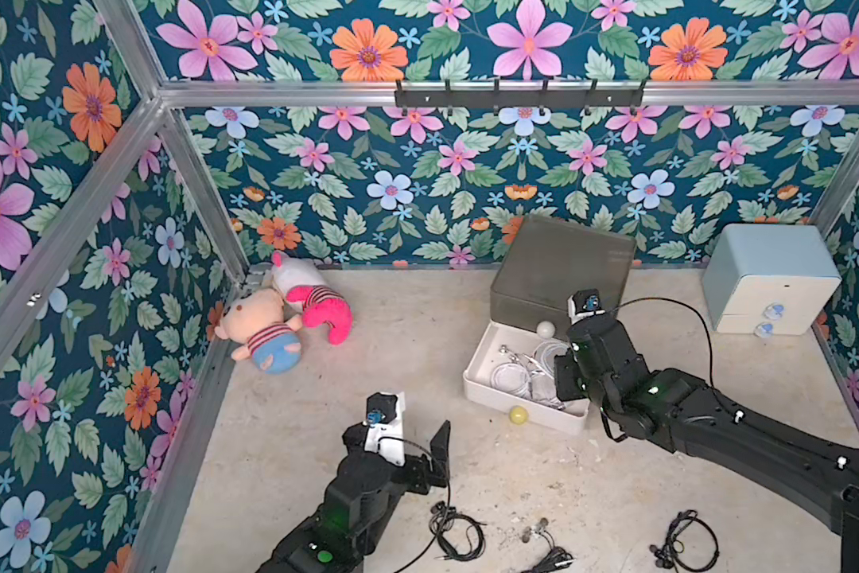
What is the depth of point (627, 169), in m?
1.09
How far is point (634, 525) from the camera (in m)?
0.90
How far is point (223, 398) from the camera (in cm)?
103.5
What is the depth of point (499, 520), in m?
0.89
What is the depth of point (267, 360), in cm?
101.3
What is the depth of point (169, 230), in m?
1.03
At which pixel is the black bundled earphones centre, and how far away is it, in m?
(557, 556), 0.849 m
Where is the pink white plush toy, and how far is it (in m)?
(304, 286), 1.062 m
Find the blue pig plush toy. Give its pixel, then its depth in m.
(254, 317), 1.052 m
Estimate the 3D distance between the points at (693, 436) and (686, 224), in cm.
71.0
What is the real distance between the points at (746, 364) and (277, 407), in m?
0.86
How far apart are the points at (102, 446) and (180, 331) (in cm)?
26.5
